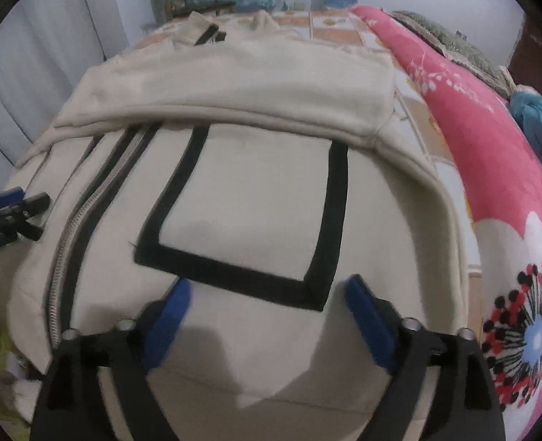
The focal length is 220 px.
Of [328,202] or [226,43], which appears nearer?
[328,202]

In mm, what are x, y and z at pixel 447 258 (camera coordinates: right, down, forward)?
(108, 23, 103)

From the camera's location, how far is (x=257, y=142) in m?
0.16

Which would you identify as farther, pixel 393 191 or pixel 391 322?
pixel 393 191

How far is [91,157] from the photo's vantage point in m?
0.16

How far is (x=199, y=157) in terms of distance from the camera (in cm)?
15.4

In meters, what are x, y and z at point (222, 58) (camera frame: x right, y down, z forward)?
(-0.056, -0.189, 0.206)

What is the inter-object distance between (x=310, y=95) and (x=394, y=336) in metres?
0.18

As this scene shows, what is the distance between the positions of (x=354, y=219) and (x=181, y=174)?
0.395 ft

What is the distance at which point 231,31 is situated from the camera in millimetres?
288

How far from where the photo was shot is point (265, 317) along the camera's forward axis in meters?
0.11

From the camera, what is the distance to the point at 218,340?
100mm

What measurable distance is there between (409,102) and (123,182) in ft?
0.94

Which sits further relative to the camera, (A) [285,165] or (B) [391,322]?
(A) [285,165]

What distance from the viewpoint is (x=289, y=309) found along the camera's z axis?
110mm

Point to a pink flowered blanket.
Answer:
[486, 145]

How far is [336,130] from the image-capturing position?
15.8 centimetres

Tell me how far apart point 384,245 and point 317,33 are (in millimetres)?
422
